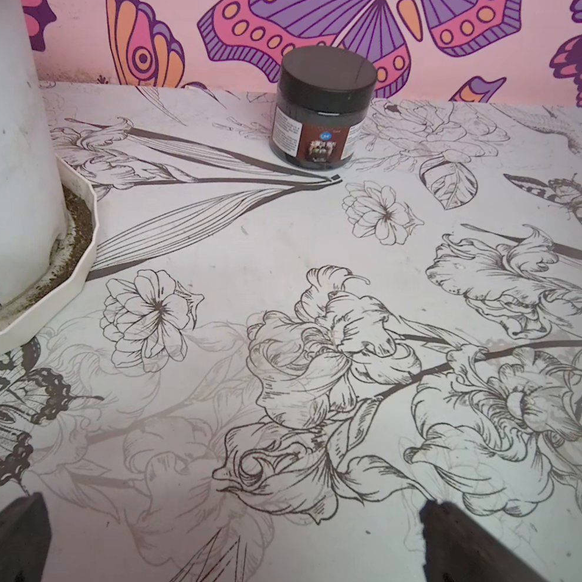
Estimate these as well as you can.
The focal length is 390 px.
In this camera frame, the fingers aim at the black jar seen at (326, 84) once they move up.
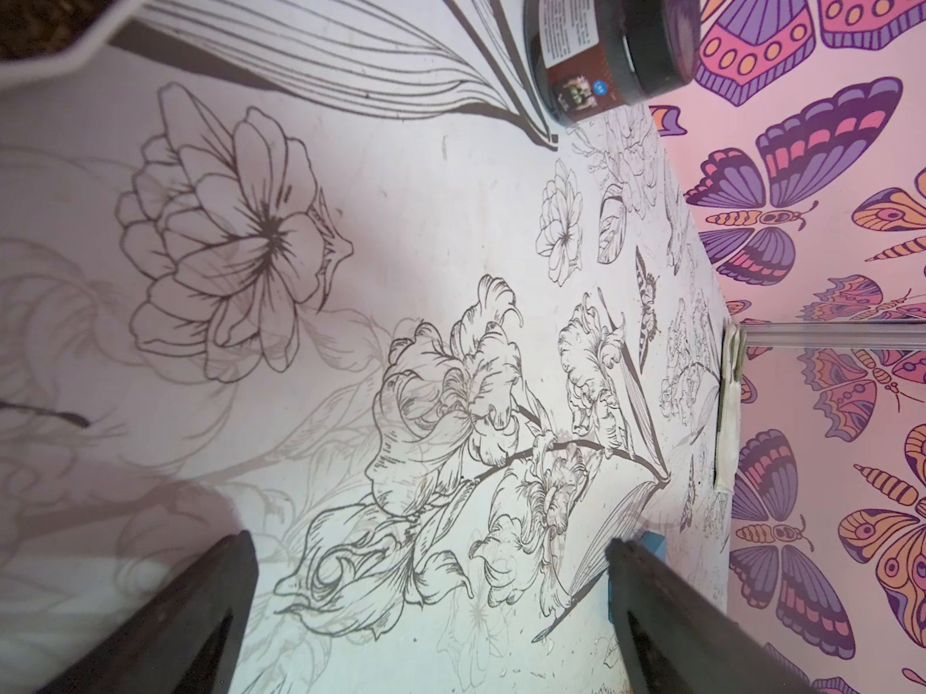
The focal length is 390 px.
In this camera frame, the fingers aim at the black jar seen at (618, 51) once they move up.
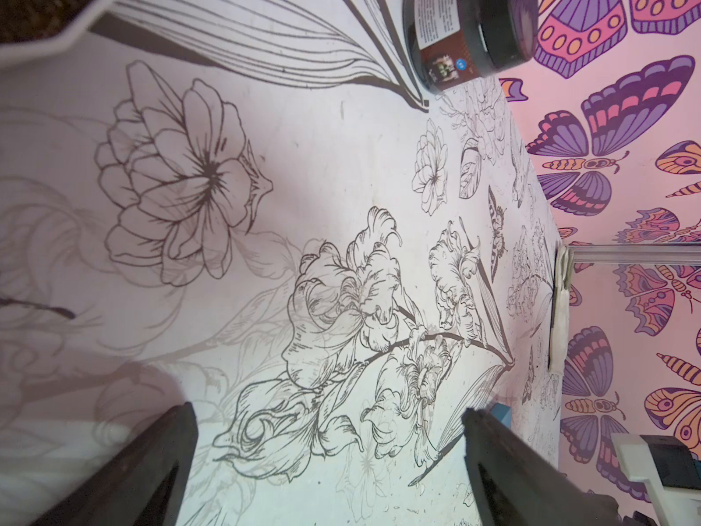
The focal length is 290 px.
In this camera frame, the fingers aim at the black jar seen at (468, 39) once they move up.
